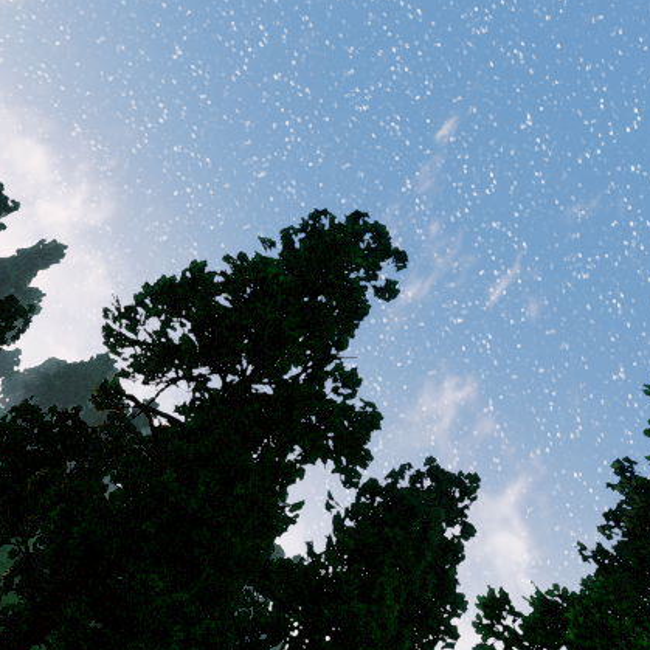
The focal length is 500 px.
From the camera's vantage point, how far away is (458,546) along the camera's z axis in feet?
146

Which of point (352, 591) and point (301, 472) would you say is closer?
point (352, 591)

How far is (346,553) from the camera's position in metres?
23.4

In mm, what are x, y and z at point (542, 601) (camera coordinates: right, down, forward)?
(5900, 7580, 14800)

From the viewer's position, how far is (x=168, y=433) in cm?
3640

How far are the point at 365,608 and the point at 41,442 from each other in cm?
3341

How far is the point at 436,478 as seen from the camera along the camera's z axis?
47.3m

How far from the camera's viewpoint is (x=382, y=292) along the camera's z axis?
4643cm

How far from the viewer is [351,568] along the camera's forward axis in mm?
23376

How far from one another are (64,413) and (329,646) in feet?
102

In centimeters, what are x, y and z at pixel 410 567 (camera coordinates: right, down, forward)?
(428, 1257, 2729)

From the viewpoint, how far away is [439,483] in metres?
46.8

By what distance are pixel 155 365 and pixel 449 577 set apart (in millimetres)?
26868

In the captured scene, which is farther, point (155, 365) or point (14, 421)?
point (14, 421)

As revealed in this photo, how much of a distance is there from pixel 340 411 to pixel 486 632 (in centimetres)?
1652

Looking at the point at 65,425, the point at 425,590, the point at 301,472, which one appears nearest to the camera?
the point at 301,472

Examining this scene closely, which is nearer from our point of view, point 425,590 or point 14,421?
point 425,590

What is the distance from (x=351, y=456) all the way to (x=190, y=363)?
13223 millimetres

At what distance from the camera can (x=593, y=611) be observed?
14454mm

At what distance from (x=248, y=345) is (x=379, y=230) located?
1772cm

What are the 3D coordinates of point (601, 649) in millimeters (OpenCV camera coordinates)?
(6227, 7371, 12434)

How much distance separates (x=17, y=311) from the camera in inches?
2160

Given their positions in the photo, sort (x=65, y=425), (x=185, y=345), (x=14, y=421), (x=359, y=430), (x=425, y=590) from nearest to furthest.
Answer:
(x=185, y=345), (x=359, y=430), (x=425, y=590), (x=65, y=425), (x=14, y=421)
